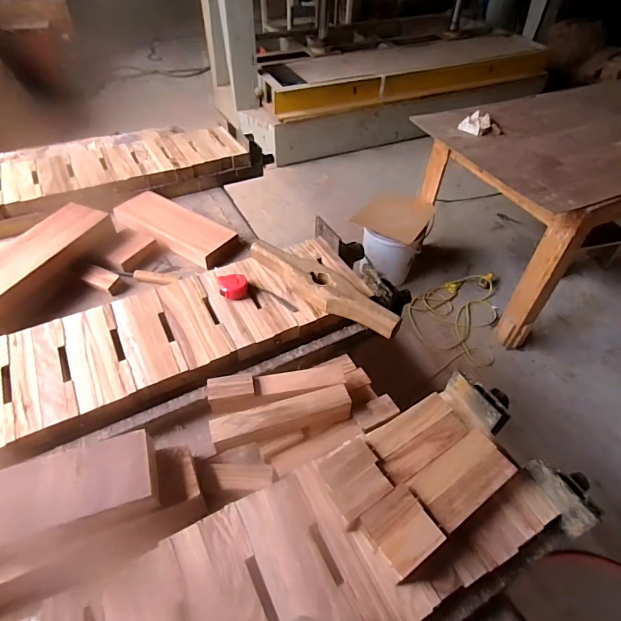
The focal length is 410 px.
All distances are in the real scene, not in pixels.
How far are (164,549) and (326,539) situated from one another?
23.3cm

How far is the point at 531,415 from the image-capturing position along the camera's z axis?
1.708 m

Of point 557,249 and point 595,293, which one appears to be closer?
point 557,249

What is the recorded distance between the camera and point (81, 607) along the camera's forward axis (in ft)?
1.717

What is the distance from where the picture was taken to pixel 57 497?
23.73 inches

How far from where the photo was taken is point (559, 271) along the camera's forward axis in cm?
157.0

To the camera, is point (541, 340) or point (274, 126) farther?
point (274, 126)

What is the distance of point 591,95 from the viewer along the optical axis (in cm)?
194.0

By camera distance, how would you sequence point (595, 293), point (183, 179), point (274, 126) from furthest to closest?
point (274, 126)
point (595, 293)
point (183, 179)

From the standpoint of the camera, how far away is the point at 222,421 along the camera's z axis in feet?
2.314

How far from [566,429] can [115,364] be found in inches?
67.30

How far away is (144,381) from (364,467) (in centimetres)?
43.5

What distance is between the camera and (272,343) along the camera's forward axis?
0.861 metres

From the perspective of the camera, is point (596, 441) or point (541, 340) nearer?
point (596, 441)

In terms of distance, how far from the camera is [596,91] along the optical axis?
6.521 ft

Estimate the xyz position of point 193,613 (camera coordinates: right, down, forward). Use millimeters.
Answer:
(-153, 397, 530)

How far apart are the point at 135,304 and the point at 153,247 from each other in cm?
28.6

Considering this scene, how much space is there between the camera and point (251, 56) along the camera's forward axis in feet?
8.258

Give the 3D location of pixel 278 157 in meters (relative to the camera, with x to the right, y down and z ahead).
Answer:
(-0.218, -1.041, 2.802)

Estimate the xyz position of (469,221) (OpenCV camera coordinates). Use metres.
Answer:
(1.053, -0.589, 2.729)

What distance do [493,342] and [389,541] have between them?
167.6cm

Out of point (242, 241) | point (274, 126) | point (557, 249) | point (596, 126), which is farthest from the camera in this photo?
point (274, 126)

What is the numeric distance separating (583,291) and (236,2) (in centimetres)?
246.2
